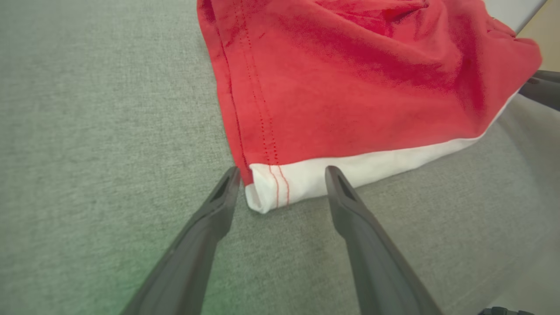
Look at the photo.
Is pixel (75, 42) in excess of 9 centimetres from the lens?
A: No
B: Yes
B: Yes

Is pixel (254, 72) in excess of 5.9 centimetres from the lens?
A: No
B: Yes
B: Yes

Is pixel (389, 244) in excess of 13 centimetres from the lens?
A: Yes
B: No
B: No

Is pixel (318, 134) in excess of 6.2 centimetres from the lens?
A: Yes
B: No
A: Yes

